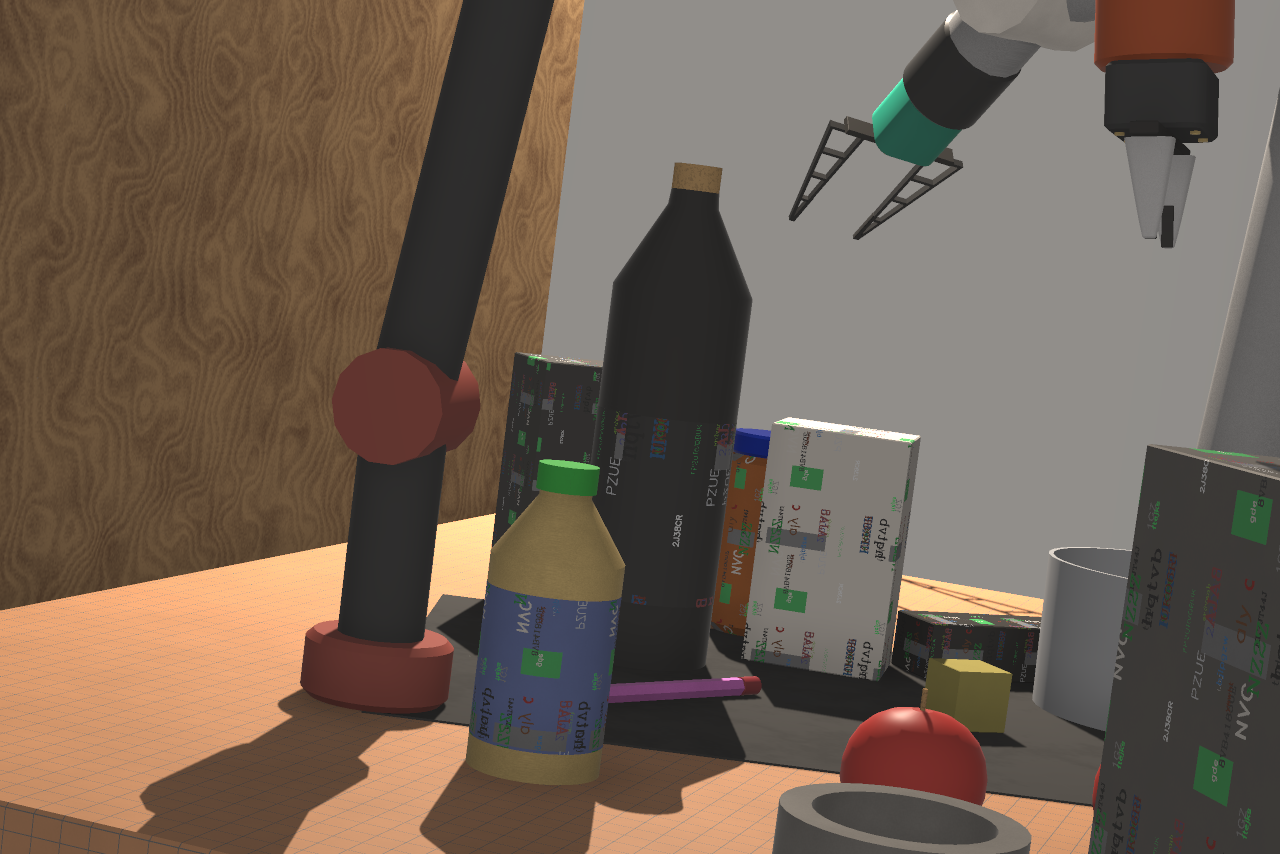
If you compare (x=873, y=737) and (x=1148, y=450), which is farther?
(x=873, y=737)

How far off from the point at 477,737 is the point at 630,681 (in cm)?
26.6

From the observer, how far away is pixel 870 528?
147.3 centimetres

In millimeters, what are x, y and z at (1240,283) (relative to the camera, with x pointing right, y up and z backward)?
(436, 104, -1677)

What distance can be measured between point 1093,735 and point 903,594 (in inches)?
19.47

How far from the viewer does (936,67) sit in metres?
1.818

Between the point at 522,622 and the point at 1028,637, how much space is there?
1.754 feet

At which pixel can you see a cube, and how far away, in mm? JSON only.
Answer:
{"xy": [969, 693], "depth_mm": 1352}

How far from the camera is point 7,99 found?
1295mm

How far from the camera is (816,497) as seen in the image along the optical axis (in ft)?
4.854

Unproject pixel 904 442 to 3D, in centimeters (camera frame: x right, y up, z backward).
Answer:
(16.8, -1.0, -146.6)

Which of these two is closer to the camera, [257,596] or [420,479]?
[420,479]

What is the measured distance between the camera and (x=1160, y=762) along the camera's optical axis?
0.960m

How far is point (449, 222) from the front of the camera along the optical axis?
1201mm

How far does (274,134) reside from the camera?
5.203ft

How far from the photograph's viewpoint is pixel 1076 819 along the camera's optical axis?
117.6 cm

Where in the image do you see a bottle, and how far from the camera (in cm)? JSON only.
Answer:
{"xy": [671, 422], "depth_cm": 140.8}

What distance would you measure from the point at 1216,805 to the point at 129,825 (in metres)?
0.442

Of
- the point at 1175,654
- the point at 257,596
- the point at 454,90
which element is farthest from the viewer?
the point at 257,596
